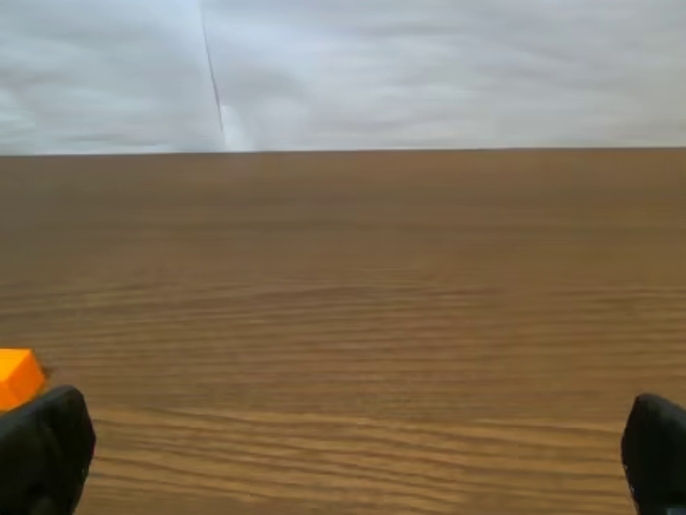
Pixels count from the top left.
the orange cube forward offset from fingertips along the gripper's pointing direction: 7 inches
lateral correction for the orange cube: Left
